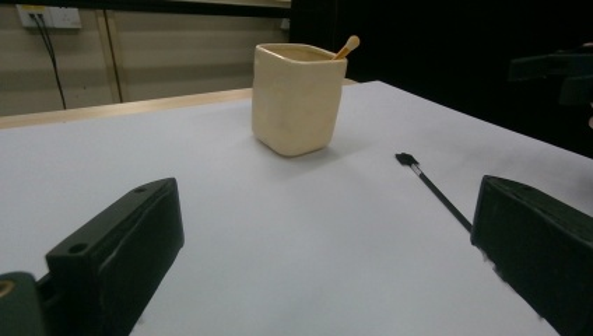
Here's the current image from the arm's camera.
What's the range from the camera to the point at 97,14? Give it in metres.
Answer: The point at 97,14 sits about 1.180 metres away.
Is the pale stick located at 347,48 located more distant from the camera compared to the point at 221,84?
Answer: no
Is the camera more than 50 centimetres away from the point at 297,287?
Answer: no
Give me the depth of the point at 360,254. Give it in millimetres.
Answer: I'd say 240 millimetres.
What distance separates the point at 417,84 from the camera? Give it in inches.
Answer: Roughly 46.0 inches.
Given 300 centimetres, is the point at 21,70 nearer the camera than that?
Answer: yes
